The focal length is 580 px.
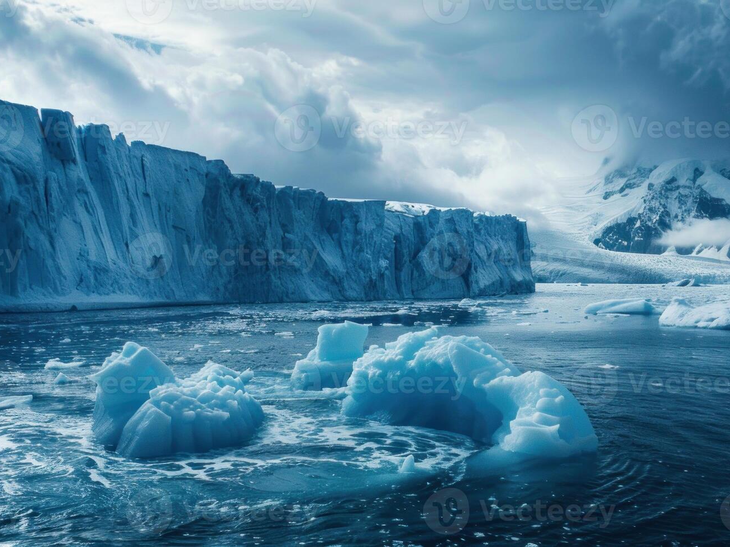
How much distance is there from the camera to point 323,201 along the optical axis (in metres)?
41.4

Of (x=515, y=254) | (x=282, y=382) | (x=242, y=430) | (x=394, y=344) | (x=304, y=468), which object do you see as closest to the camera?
(x=304, y=468)

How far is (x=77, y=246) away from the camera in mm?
29207

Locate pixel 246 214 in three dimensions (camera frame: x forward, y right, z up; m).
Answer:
(37.62, -7.45, 3.74)

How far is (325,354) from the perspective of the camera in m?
11.3

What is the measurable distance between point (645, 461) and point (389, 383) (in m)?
3.67

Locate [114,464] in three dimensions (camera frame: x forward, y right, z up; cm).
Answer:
(644, -265, -204)

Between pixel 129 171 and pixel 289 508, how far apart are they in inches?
1253

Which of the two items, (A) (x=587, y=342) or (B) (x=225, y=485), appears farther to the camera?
(A) (x=587, y=342)

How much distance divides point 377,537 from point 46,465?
394cm

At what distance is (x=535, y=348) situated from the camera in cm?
1610

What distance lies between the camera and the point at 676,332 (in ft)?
66.3

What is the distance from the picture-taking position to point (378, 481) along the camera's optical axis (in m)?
5.79

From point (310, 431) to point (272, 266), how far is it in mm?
30492

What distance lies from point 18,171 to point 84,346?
15.2 m

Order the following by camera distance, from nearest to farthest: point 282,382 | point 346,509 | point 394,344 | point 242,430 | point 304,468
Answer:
point 346,509
point 304,468
point 242,430
point 394,344
point 282,382

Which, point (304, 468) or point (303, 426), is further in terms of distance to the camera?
point (303, 426)

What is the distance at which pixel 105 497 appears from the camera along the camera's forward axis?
5.47 m

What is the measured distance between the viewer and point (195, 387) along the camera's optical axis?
7.75 m

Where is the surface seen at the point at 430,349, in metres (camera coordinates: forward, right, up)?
(8.38, 0.97, -1.10)

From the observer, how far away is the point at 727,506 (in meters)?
4.85

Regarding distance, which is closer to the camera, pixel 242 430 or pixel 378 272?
pixel 242 430

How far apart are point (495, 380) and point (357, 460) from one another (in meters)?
2.03
